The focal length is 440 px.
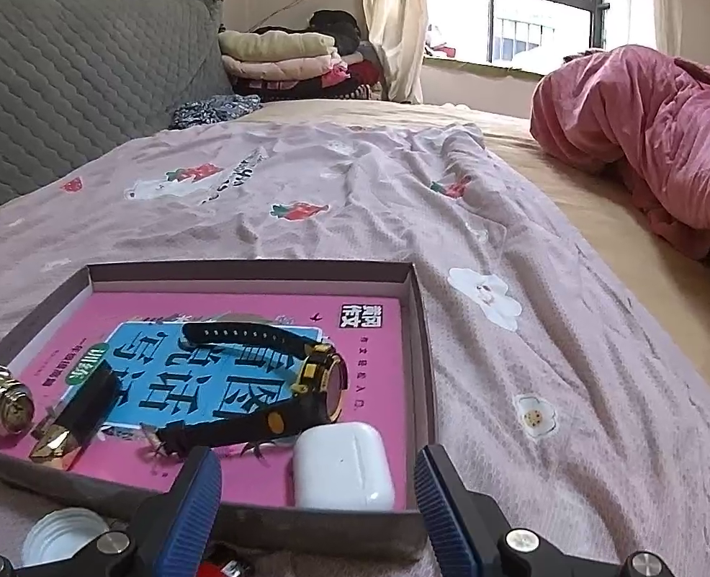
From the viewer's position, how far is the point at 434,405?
0.681 ft

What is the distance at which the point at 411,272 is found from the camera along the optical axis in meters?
0.35

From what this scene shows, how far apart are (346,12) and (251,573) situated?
2944 millimetres

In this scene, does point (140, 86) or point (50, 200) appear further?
point (140, 86)

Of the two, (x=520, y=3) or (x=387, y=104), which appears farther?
(x=520, y=3)

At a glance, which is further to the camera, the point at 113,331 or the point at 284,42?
the point at 284,42

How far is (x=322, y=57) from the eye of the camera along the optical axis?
1.75 m

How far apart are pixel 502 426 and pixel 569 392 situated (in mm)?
67

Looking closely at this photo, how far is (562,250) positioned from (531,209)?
4.69 inches

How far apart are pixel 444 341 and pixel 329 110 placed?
1.33 meters

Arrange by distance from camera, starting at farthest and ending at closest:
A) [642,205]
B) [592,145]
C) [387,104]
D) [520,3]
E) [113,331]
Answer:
[520,3] > [387,104] > [592,145] > [642,205] > [113,331]

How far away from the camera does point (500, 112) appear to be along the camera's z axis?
2.66m

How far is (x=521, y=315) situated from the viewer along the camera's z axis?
36.4cm

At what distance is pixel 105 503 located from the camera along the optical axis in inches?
6.59

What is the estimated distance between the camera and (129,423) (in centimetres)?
22.8

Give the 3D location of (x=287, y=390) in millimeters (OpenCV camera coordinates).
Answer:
(-41, 61, 260)

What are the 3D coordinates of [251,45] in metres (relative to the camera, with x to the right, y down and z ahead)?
(-0.429, -1.089, 1.713)

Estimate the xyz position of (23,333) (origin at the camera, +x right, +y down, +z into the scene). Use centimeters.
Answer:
(-26.1, 2.8, 27.7)

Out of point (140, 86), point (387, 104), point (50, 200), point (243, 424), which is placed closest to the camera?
point (243, 424)

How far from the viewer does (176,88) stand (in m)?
1.35

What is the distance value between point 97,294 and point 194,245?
129mm

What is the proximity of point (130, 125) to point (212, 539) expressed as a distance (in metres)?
1.26

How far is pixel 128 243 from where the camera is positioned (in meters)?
0.48
